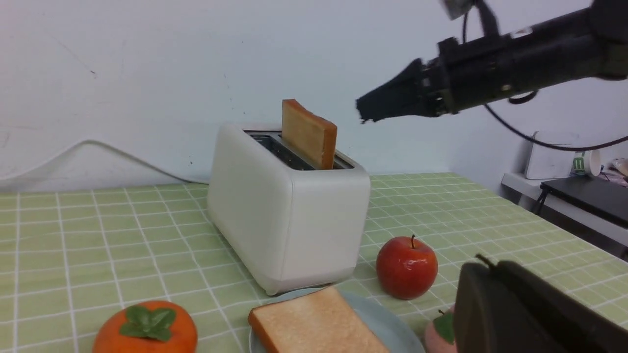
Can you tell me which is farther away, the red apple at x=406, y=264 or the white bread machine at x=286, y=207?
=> The red apple
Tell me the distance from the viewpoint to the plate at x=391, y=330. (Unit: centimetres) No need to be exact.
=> 51 cm
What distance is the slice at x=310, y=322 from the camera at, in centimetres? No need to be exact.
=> 44 cm
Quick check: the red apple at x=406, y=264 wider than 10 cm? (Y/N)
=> N
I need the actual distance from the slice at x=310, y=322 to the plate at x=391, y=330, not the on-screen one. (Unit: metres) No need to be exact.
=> 0.12 m
